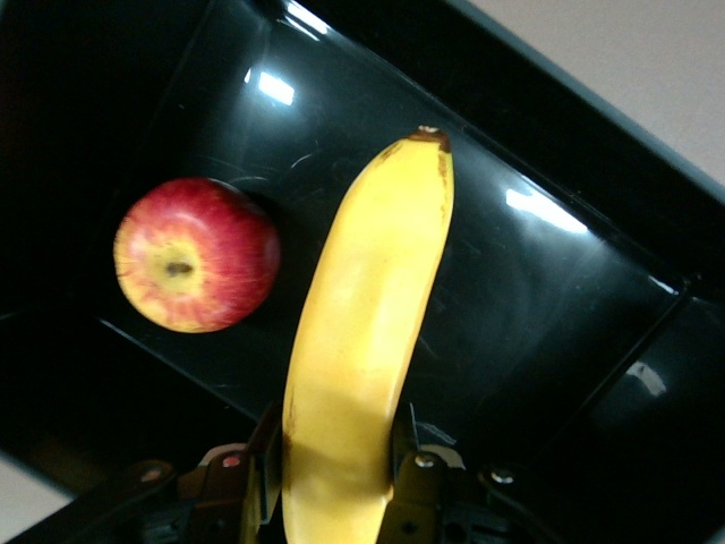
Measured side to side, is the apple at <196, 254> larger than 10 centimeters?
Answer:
Nope.
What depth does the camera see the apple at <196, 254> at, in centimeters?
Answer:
19.0 centimeters.
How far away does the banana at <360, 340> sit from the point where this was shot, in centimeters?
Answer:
13.0 centimeters.
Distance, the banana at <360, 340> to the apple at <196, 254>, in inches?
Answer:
3.8 inches.
